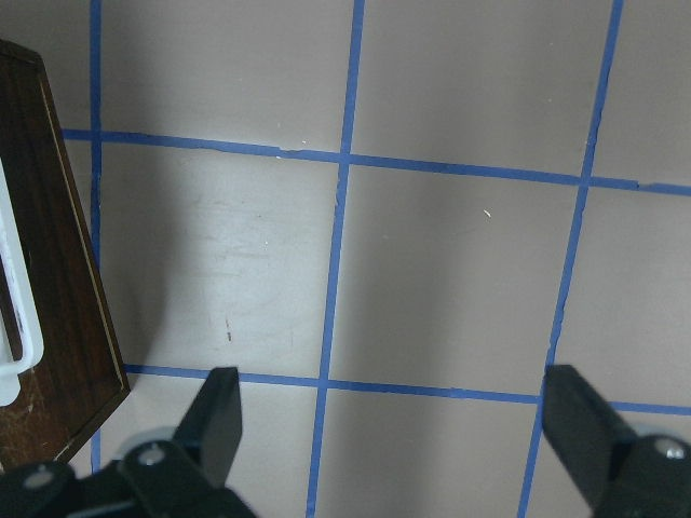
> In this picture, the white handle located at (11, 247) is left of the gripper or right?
Looks like left.
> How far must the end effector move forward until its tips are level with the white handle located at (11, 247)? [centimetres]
Approximately 16.9 centimetres.
